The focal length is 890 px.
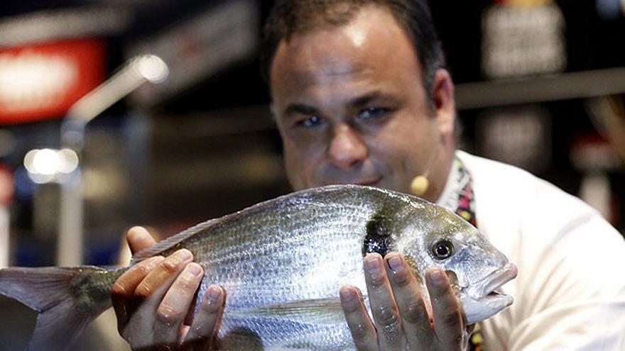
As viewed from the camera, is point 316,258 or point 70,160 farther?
point 70,160

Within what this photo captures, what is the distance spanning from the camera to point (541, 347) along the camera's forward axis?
195cm

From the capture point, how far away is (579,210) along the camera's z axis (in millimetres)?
2098

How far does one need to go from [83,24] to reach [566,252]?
4837 millimetres

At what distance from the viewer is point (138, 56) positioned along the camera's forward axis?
19.0ft

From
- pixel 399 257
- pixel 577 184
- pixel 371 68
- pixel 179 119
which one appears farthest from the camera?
pixel 179 119

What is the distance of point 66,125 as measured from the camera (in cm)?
508

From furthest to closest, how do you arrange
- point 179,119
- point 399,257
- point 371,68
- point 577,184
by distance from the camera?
point 179,119 → point 577,184 → point 371,68 → point 399,257

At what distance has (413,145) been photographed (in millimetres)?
2199

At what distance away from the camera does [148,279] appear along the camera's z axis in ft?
5.51

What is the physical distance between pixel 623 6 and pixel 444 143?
12.1ft

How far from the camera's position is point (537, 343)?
6.46 ft

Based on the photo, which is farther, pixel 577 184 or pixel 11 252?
pixel 577 184

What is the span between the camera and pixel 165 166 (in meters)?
6.84

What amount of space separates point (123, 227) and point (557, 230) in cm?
377

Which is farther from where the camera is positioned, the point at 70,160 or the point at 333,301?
the point at 70,160

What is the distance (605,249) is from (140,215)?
421 centimetres

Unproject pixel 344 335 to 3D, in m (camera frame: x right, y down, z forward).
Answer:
(0.06, 0.29, 1.60)

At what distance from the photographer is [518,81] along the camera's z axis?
585 centimetres

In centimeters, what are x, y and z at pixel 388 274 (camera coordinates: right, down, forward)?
(13, 17, 154)

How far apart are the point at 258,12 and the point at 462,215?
3790 millimetres

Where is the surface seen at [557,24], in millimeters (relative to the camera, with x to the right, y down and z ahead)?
(1578, -976, 5742)

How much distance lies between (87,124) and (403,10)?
4.01 meters
